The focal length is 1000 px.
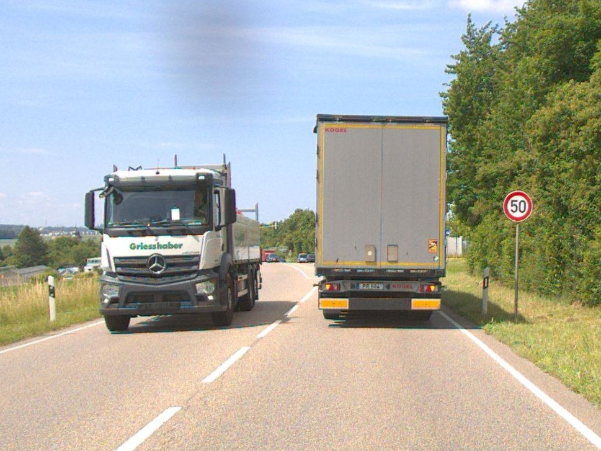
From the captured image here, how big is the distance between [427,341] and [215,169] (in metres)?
7.93

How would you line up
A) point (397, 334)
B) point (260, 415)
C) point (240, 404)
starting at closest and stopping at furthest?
point (260, 415)
point (240, 404)
point (397, 334)

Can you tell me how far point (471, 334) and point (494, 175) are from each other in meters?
23.4

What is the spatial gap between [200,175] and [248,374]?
966 centimetres

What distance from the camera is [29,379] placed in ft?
42.7

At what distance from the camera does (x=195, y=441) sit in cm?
815

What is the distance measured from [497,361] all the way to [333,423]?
5.24 m

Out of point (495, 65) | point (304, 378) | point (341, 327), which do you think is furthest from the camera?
point (495, 65)

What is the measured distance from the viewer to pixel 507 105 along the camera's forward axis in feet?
133

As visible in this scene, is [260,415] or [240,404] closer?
[260,415]

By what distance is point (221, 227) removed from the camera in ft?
68.5

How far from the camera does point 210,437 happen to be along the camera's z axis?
829cm

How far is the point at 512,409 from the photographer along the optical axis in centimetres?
950

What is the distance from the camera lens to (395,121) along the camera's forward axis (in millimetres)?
18823

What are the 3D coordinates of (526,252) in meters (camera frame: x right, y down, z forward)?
(7.40, 0.82, 32.35)

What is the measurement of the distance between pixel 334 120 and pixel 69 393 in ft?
29.0

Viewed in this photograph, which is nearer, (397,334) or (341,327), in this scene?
(397,334)

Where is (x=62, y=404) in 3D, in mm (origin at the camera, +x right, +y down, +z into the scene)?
(-2463, 1773, 10652)

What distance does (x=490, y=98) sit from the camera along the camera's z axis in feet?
163

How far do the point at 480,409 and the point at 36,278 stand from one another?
21958 millimetres

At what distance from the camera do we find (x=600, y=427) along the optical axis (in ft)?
28.2

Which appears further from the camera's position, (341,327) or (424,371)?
(341,327)

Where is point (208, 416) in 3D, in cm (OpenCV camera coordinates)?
(-84, 168, 931)
